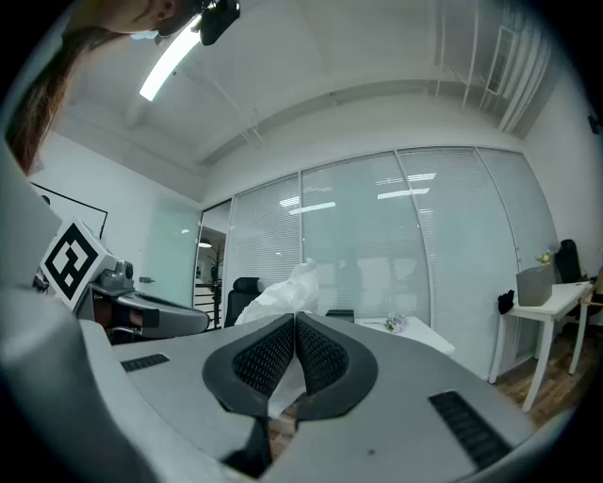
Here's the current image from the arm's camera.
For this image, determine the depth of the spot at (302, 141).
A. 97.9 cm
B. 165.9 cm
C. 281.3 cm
B
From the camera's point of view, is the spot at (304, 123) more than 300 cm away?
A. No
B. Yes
A
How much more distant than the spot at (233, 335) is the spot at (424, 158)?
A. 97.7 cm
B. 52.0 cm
A
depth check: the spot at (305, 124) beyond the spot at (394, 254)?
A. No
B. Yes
B
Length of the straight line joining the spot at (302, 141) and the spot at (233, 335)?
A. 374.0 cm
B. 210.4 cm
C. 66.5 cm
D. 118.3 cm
B
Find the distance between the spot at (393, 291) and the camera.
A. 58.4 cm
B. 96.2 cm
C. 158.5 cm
B
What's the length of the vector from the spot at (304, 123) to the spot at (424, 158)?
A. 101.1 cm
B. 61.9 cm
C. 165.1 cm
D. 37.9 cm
C
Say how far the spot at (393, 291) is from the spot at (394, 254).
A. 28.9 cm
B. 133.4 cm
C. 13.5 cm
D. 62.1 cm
A
